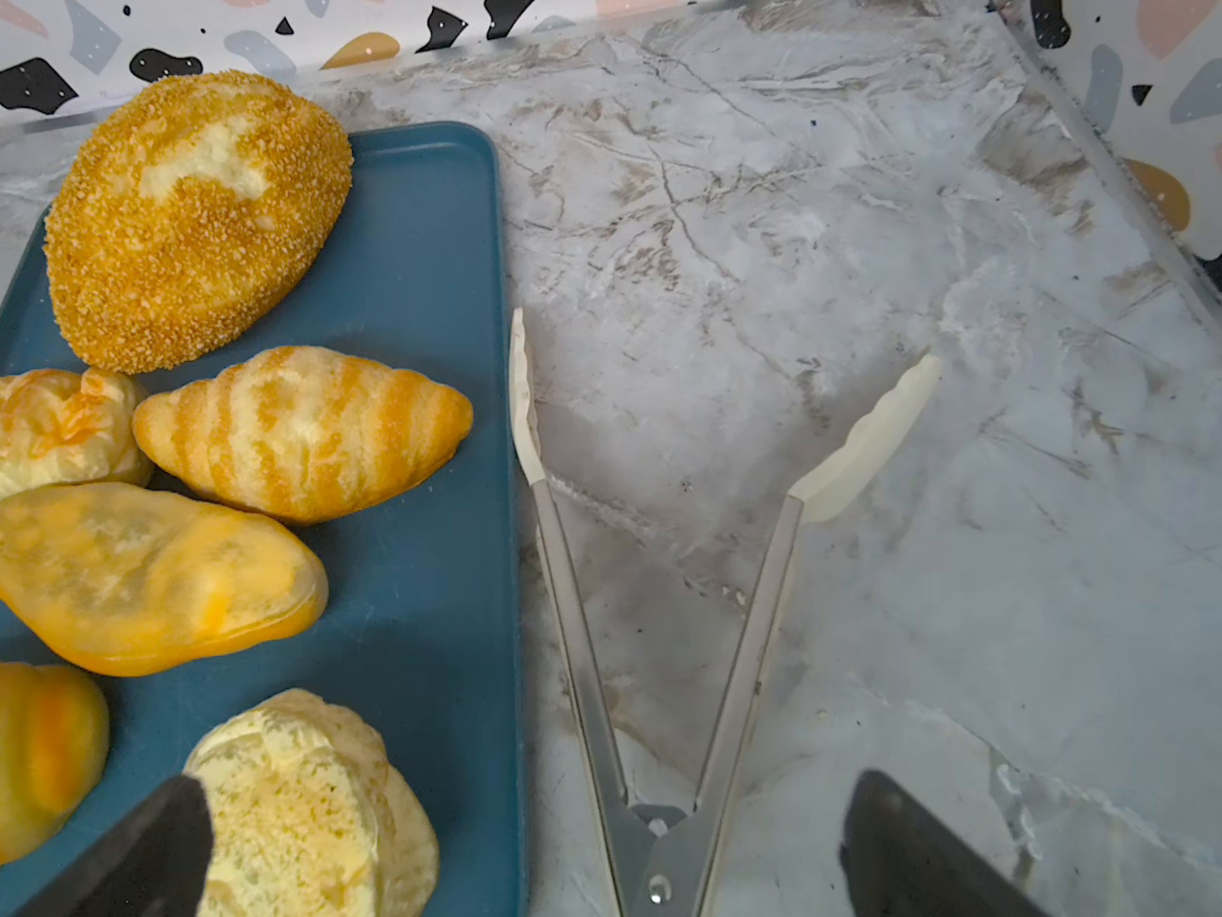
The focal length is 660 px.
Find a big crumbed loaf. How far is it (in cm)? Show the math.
Pixel: (198, 219)
Opposite edges: (106, 368), (268, 78)
Apparent size = √((268 - 106)² + (368 - 78)²) = 332 px
Physical size ≈ 14.3 cm
Depth = focal length · physical size / apparent size = 660 · 14.3 / 332 = 28.4 cm
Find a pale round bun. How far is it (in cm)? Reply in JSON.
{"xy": [304, 857], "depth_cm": 17.2}
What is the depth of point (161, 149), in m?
0.272
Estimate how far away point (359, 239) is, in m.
0.350
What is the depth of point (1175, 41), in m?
0.339
